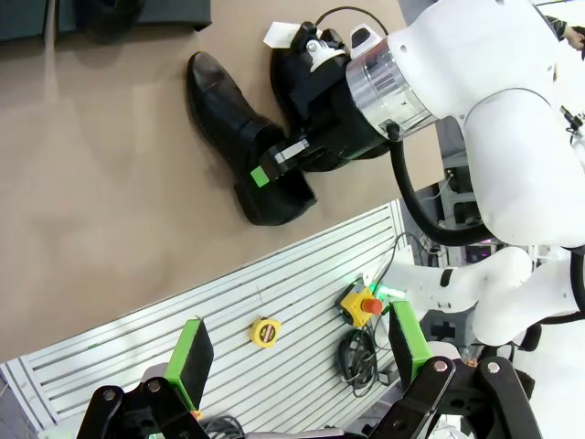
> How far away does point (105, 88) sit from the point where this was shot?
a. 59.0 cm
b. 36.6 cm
b
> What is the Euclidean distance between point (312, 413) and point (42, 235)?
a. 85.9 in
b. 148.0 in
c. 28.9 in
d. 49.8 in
c
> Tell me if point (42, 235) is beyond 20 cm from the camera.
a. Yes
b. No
a
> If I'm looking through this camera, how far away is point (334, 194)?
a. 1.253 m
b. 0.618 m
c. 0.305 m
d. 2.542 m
b
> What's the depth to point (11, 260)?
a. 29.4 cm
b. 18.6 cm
a
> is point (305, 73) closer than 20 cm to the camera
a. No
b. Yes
a
